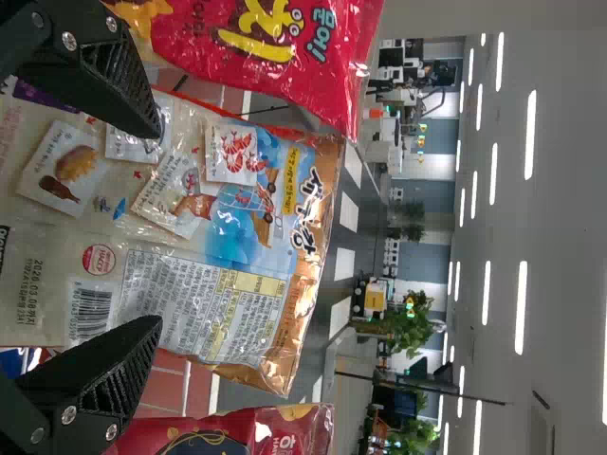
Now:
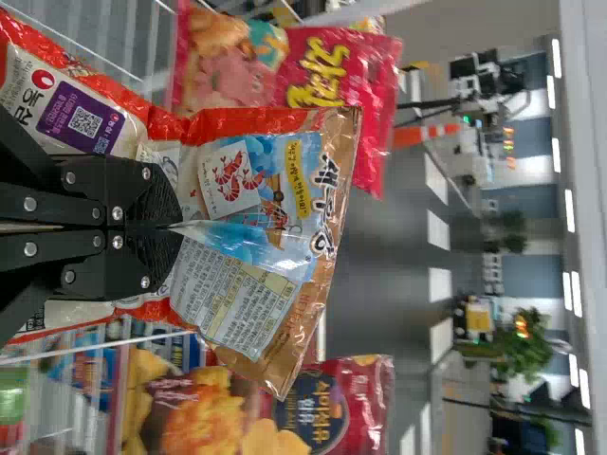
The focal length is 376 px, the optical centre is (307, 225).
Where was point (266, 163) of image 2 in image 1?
moved
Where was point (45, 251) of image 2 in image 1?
out of view
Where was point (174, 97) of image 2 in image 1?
out of view
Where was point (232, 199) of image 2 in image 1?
moved
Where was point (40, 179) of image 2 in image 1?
out of view
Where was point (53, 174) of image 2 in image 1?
moved
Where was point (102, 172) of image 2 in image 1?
moved
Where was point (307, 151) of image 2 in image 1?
moved
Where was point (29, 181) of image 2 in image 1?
out of view
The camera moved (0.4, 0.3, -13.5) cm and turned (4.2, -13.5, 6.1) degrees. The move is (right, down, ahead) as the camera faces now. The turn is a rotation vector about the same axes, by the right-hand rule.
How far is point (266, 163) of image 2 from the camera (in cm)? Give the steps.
In image 1: it moved, so can't triangulate
Estimated depth ≈ 18.2 cm
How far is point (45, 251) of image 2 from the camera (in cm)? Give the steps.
In image 1: out of view, so can't triangulate
Estimated depth ≈ 10.7 cm
